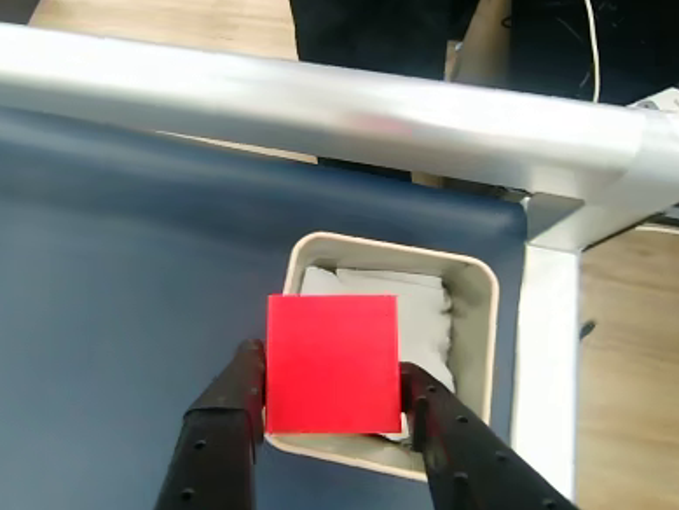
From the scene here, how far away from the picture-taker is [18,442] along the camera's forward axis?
0.216 metres

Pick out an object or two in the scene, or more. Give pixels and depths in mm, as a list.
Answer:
- red cube [332,365]: 123 mm
- white-lined box [468,294]: 181 mm

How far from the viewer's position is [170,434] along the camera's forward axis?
0.218 metres

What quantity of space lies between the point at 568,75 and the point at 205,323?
0.602m

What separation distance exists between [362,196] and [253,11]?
49.59 inches

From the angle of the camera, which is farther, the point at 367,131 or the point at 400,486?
the point at 400,486

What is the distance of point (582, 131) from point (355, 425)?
0.122 metres

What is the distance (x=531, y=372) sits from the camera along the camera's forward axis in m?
0.227

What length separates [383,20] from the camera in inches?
17.61

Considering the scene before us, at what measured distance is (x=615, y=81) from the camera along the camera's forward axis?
2.032 ft

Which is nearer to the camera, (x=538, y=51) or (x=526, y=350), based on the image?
(x=526, y=350)

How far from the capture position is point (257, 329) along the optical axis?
0.759 feet

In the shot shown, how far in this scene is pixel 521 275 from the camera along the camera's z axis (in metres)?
0.240

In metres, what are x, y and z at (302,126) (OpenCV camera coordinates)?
(-0.014, -0.050, 0.164)

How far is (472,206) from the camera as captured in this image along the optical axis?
249 mm

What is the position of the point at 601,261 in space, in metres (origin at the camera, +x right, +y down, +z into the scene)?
(0.607, 0.014, 1.037)

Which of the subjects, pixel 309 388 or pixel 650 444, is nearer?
pixel 309 388

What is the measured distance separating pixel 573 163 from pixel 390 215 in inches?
4.19
